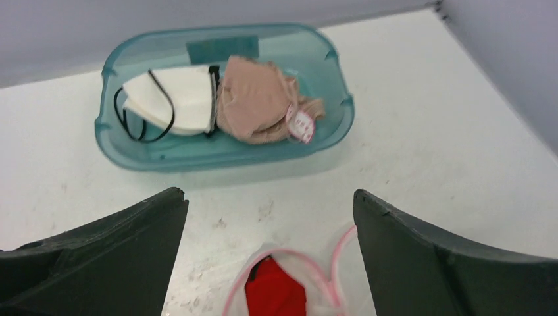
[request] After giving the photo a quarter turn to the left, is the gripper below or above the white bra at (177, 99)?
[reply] Above
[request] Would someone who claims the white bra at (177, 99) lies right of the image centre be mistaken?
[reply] Yes
